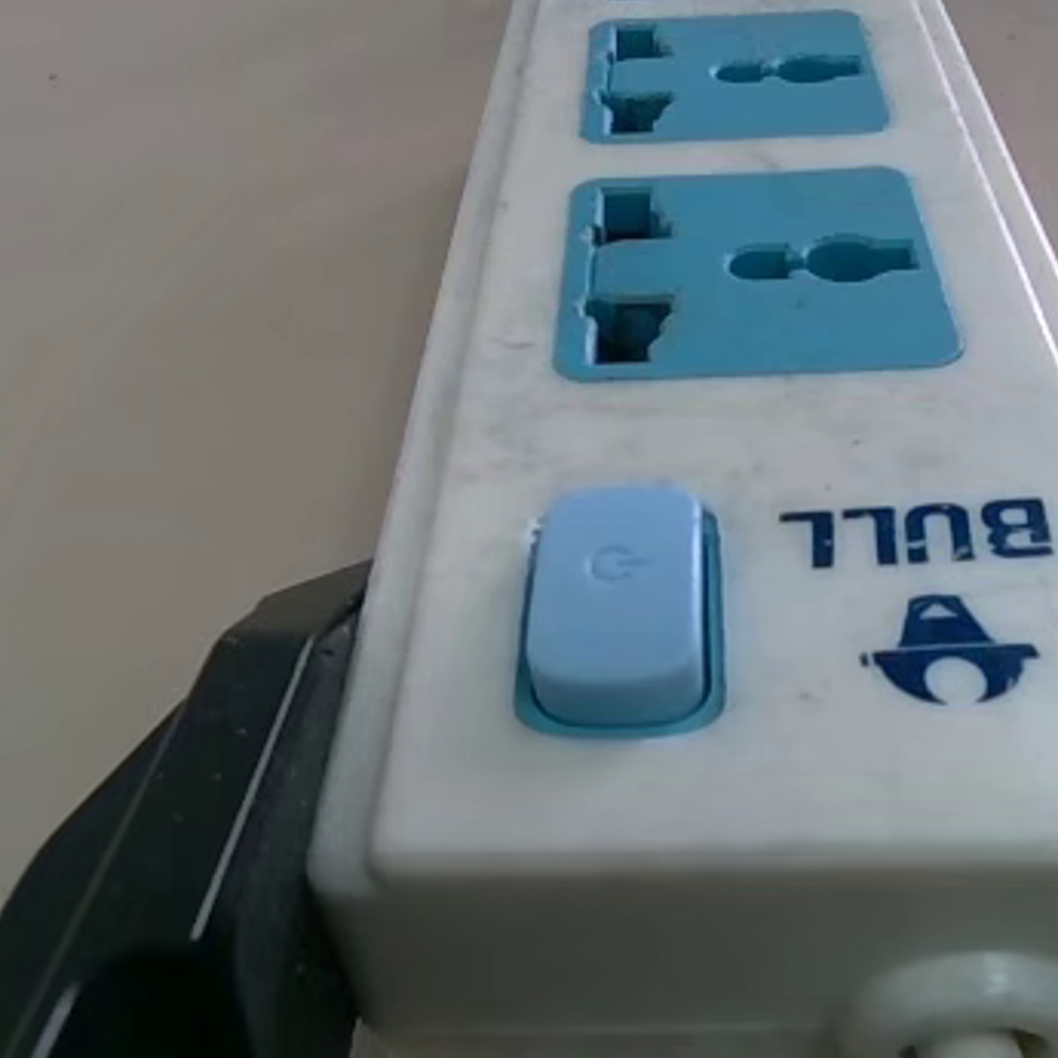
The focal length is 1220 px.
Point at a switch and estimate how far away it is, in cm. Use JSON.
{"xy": [614, 636], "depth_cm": 7.1}
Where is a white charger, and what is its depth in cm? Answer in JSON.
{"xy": [805, 749], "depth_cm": 7.0}
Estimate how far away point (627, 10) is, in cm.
15.0
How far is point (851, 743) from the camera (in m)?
0.070
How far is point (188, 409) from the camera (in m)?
0.141
